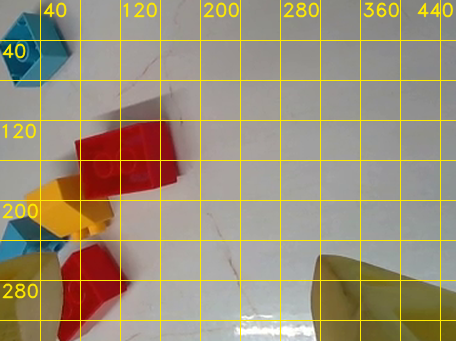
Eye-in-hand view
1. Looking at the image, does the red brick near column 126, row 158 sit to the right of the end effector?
no
